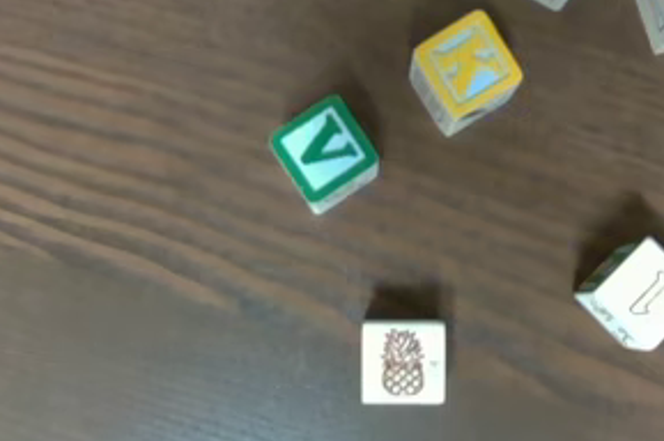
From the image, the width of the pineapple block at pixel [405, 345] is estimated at 3.0 cm.
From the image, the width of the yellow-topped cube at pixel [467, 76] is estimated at 3.5 cm.
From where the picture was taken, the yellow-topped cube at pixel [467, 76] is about 26.9 cm away.
